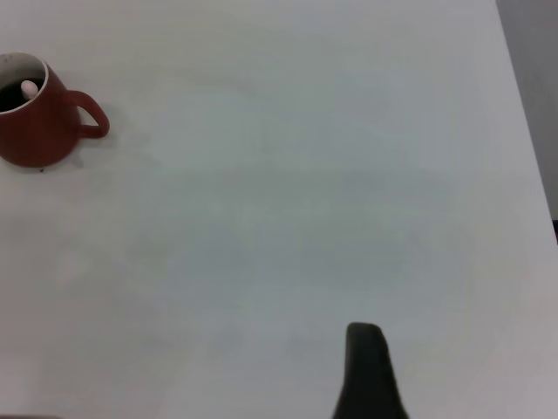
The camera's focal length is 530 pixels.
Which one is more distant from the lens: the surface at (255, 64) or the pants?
Pants not visible.
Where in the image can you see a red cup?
(35, 118)
